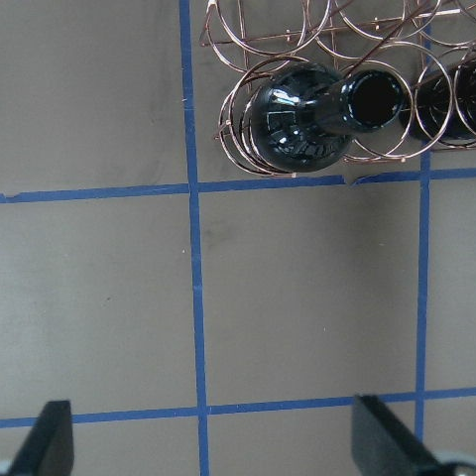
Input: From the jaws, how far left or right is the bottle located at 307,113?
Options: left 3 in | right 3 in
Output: right 3 in
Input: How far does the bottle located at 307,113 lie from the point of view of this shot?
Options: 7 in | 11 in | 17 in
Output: 11 in
